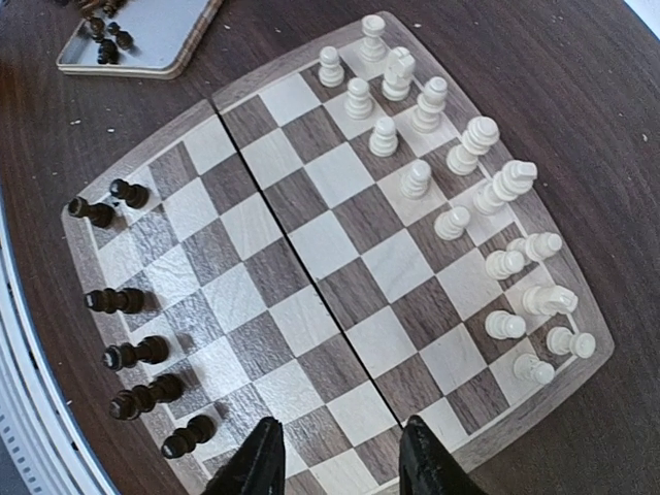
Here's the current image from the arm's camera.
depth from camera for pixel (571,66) Around 23.0 centimetres.
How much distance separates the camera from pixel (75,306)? Looks like 22.1 centimetres.
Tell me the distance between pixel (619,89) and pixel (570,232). Approximately 16.3 centimetres.
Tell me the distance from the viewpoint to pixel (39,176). Looks like 24.2 centimetres.
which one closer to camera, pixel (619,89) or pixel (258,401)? The closer one is pixel (258,401).
